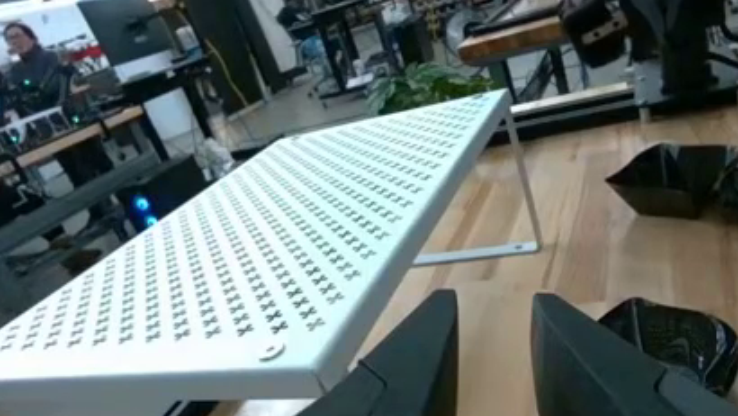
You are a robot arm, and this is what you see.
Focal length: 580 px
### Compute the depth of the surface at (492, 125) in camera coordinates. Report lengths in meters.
Approximately 0.394 meters

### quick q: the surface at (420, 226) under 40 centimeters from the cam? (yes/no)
Yes

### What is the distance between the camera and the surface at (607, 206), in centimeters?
Approximately 48.8 centimeters

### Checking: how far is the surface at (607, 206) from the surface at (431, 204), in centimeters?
Approximately 26.7 centimeters

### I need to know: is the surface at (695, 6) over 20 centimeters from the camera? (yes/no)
Yes

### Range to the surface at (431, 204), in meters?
Approximately 0.289 meters

